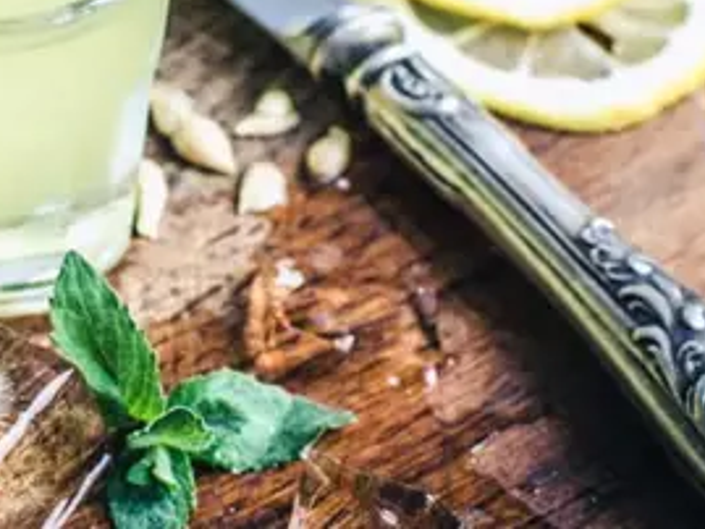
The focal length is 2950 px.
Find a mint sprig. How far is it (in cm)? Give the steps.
Position in the image: (106, 346)
Edges: (61, 265), (145, 422)
Apparent size = sqrt((145 - 61)**2 + (422 - 265)**2) = 178 px
Physical size ~ 2.2 cm
Distance from the camera = focal length * physical size / apparent size = 2950 * 2.2 / 178 = 36.5 cm
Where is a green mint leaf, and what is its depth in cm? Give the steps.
Position in the image: (252, 420)
Edges: (171, 404), (349, 422)
Apparent size = sqrt((349 - 171)**2 + (422 - 404)**2) = 179 px
Physical size ~ 2.2 cm
Distance from the camera = focal length * physical size / apparent size = 2950 * 2.2 / 179 = 36.3 cm
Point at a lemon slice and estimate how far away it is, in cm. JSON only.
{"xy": [593, 48], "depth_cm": 42.2}
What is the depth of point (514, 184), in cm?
38.4
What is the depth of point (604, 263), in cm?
37.4
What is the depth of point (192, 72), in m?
0.418
